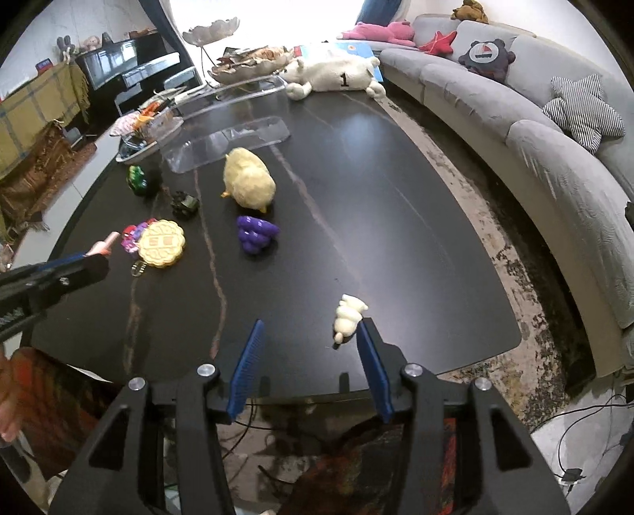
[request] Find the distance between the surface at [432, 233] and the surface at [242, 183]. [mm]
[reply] 199 millimetres.
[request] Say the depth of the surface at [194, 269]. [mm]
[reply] 231 millimetres.
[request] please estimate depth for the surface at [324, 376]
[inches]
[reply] 6.4 inches.
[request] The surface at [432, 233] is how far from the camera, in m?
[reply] 0.226 metres.
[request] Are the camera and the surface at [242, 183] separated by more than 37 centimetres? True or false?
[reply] False.
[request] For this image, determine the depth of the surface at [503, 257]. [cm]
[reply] 63.5 centimetres.
